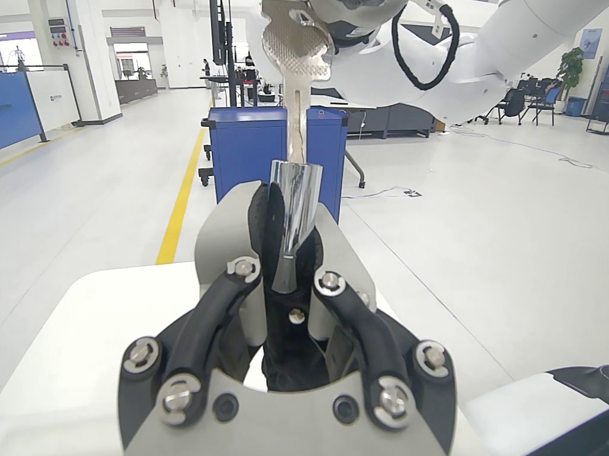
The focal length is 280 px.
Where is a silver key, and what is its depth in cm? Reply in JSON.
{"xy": [295, 49], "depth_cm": 13.3}
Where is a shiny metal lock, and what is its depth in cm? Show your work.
Location: (295, 215)
Opposite edges: (280, 292), (298, 163)
Span in pixels = sqrt((298 - 280)**2 + (292 - 163)**2) = 130 px
Real span ~ 5.1 cm
Distance from the camera = focal length * real span / span in pixels = 280 * 5.1 / 130 = 11.0 cm
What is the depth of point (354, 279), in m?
0.094
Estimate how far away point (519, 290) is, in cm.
142.3
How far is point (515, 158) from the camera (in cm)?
335.5
